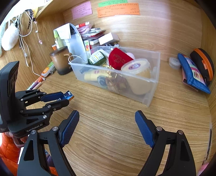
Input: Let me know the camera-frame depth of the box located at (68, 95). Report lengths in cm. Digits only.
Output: 17.7
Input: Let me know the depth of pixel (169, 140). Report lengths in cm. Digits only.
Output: 5.3
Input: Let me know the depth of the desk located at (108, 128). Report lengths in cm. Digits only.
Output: 15.7
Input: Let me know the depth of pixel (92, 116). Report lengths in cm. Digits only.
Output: 18.3
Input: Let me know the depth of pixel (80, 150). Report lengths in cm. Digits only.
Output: 12.6
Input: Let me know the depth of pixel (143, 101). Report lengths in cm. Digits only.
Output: 17.9
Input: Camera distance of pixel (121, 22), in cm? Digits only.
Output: 29.2
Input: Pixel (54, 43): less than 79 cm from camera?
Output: yes
